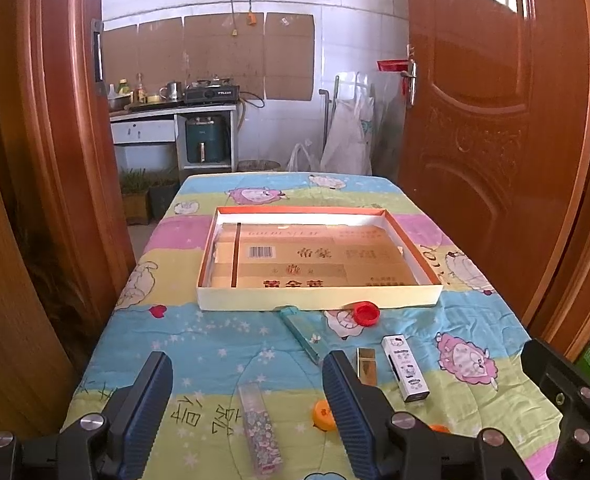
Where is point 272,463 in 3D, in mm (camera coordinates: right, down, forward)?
(-11, 157, 188)

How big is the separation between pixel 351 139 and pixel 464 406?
5.013ft

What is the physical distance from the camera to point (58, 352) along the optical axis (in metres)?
0.241

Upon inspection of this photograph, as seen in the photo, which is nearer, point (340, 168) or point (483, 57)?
point (483, 57)

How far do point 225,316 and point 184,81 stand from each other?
7.053ft

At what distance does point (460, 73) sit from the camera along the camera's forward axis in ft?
2.600

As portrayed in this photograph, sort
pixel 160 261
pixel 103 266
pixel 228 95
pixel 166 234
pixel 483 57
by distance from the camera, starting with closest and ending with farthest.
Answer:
1. pixel 103 266
2. pixel 160 261
3. pixel 166 234
4. pixel 483 57
5. pixel 228 95

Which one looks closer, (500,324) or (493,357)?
(493,357)

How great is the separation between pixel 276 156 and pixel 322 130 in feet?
1.242

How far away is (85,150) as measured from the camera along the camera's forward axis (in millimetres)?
292

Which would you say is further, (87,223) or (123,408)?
(87,223)

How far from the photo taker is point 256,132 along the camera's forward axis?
85.37 inches

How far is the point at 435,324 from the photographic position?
1.149 feet

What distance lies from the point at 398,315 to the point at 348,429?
0.309 meters

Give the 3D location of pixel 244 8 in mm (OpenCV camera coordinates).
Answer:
(-275, -1620, 1805)

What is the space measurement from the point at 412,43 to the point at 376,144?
798mm

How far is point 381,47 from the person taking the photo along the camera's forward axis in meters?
2.021

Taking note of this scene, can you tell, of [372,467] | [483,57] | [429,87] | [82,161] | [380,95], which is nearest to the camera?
[372,467]

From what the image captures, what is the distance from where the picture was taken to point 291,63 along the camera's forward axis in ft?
6.654

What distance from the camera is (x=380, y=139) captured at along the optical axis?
1803 millimetres

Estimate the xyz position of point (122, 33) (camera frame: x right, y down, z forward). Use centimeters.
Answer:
(-115.8, -154.9, 174.6)

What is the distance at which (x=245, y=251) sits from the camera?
0.458 metres

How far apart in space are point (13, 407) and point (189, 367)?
17.5cm
